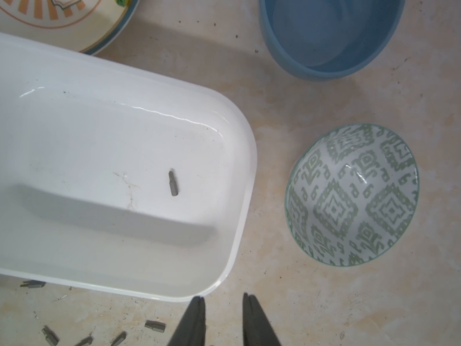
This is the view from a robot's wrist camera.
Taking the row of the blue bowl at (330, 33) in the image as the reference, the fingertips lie below it.
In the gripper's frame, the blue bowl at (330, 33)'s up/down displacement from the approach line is 125mm up.
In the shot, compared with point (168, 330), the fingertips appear higher.
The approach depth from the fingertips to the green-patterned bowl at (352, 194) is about 126mm.
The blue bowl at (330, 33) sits 194mm from the camera.
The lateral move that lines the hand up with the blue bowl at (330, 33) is 98mm to the right.
